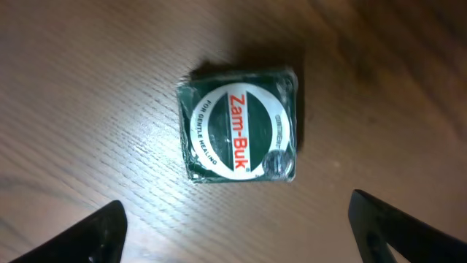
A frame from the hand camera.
Question: fingertips to the Zam-Buk tin at (238, 126), forward component along the approach axis only? In centimeters, please.
Answer: The axial distance from the jaws to the Zam-Buk tin at (238, 126) is 4.2 cm.

Question: If I want the jaws centered on the Zam-Buk tin at (238, 126) vertically in the wrist view, how far up or down do I go? In centimeters, please.
Answer: In the gripper's frame, the Zam-Buk tin at (238, 126) sits relative to its pointing line, up or down, at 2.2 cm up.

Question: I need to line up with the Zam-Buk tin at (238, 126). How far sideways? In centimeters, please.
Answer: The lateral move that lines the hand up with the Zam-Buk tin at (238, 126) is 0.4 cm to the right.

